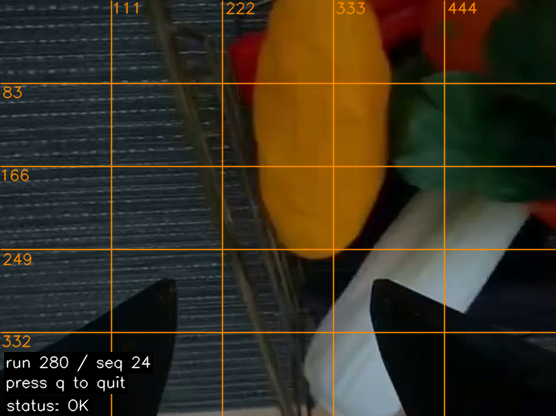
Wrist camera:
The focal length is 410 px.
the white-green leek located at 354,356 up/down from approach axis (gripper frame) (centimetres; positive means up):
-5
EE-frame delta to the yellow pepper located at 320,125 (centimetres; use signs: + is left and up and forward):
-2, +4, +4
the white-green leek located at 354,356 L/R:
right
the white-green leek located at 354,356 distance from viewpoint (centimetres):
17
